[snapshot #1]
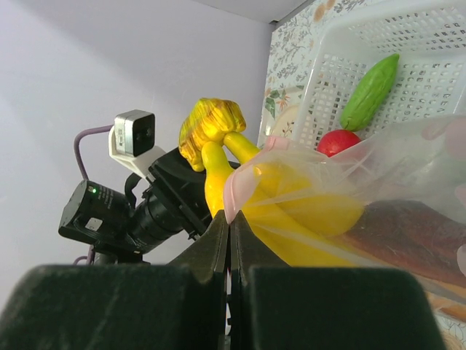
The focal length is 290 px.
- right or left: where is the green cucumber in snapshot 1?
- right
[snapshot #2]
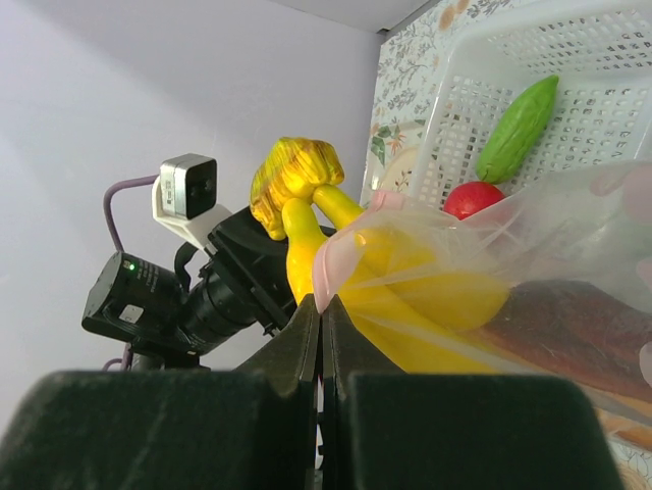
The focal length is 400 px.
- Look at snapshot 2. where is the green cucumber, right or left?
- right
